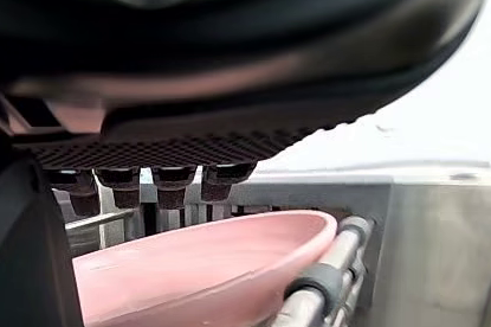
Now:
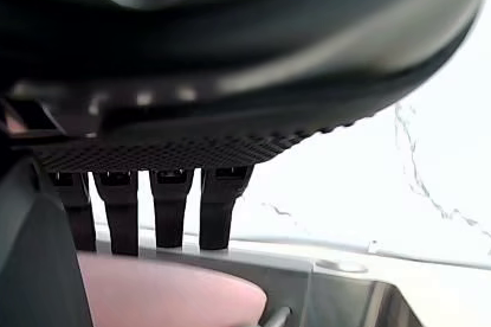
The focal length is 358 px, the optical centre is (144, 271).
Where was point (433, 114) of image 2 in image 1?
out of view
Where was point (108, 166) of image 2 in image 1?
on the gripper
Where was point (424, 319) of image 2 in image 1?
out of view
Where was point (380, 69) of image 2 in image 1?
on the gripper
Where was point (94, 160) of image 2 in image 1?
on the gripper
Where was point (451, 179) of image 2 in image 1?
out of view
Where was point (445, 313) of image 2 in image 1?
out of view
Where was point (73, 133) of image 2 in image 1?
on the gripper
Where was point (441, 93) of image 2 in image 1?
out of view
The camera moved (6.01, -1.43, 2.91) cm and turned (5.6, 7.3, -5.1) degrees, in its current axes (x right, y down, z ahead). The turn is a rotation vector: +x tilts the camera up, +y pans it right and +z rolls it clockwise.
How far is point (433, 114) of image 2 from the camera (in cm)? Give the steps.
In image 1: out of view, so can't triangulate
Depth ≈ 27.5 cm
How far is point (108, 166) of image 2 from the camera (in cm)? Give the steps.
In image 1: it moves with the camera, so can't triangulate
Depth ≈ 8.5 cm
